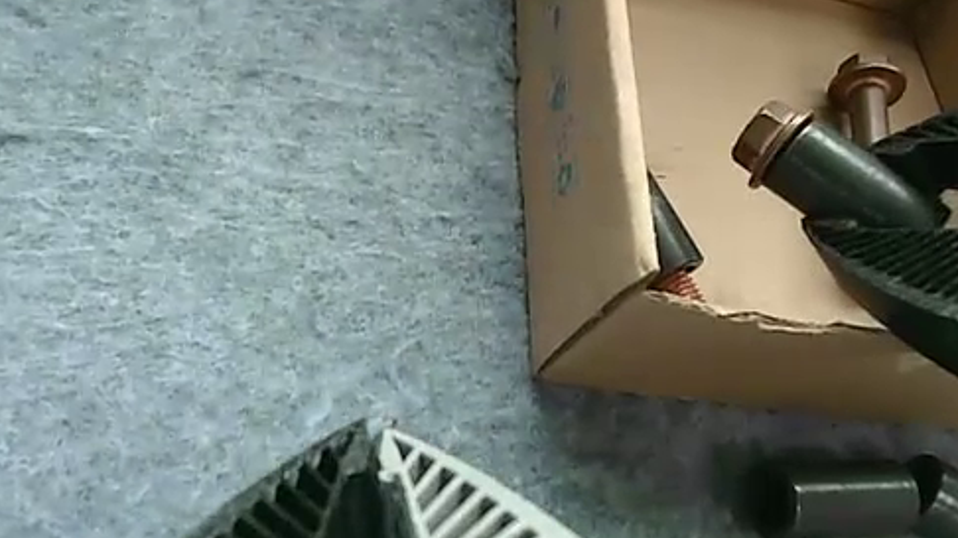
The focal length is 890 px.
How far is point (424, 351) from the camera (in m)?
0.198
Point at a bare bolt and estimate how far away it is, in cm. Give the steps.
Position in the image: (866, 85)
Opposite edges: (828, 85), (887, 107)
Size in pixels = sqrt((887 - 828)^2 + (107 - 85)^2) = 63 px
Physical size ≈ 1.8 cm
Depth = focal length * physical size / size in pixels = 890 * 1.8 / 63 = 25.4 cm
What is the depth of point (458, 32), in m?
0.243
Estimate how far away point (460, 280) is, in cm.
20.8
